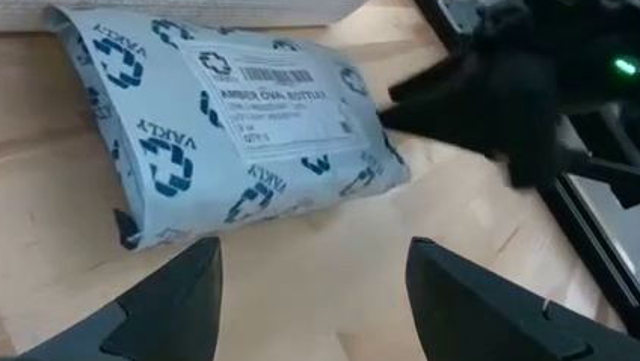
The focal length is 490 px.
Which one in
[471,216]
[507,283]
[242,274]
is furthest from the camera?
[471,216]

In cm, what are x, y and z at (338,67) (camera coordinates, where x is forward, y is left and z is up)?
(31.7, -1.1, 7.3)

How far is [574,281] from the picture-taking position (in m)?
0.588

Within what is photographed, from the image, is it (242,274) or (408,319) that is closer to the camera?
(242,274)

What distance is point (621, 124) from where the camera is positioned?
0.862m

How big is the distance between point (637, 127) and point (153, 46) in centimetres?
87.1

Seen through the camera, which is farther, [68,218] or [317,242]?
[317,242]

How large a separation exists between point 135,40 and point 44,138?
0.194 feet

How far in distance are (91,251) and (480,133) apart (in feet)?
0.663

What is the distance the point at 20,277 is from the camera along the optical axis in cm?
17.4

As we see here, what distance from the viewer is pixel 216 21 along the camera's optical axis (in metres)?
0.308

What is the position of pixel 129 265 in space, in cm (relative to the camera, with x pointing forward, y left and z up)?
(20.8, 8.4, -3.7)

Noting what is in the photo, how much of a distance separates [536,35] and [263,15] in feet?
0.564

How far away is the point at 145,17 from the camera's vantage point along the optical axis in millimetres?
218

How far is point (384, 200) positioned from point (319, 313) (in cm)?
12.6

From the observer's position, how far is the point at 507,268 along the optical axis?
47.9 cm

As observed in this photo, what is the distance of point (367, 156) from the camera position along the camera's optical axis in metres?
0.292

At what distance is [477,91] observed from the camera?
258mm

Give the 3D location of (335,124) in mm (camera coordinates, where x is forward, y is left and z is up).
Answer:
(280, -8, 32)

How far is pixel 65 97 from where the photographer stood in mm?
219

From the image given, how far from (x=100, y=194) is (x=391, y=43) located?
0.386m

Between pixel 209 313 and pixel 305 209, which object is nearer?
pixel 209 313

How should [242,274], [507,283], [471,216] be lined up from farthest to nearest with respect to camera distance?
[471,216] > [242,274] > [507,283]
